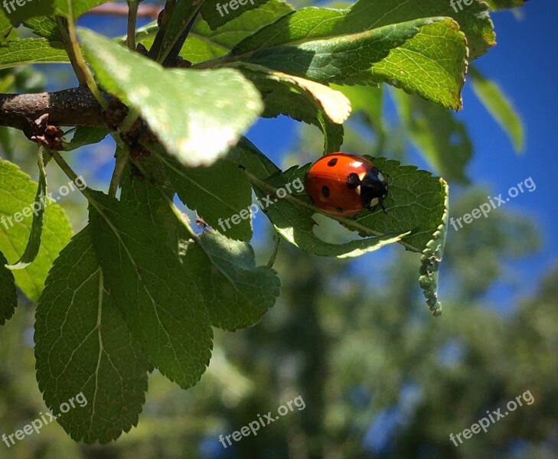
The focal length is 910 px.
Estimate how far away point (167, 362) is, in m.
0.078
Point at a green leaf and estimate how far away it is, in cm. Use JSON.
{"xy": [86, 350], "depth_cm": 8.1}
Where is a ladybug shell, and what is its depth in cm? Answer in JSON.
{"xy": [344, 184], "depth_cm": 8.0}
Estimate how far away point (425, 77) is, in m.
0.075
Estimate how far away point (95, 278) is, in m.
0.082
